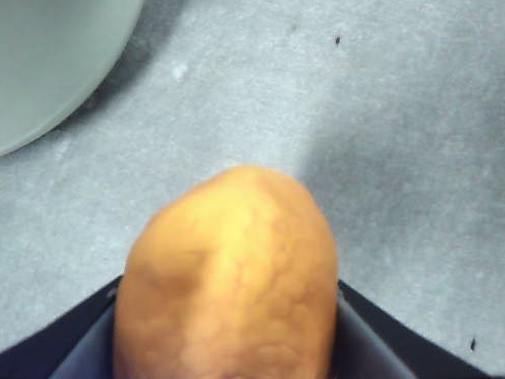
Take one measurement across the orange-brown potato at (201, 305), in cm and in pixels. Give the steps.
Actual span: about 4.9 cm
Opposite edges: (117, 305), (335, 305)
Apparent span = 335 - 117 = 218 px
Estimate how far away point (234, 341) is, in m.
0.084
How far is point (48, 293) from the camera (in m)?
0.262
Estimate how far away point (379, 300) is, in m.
0.233
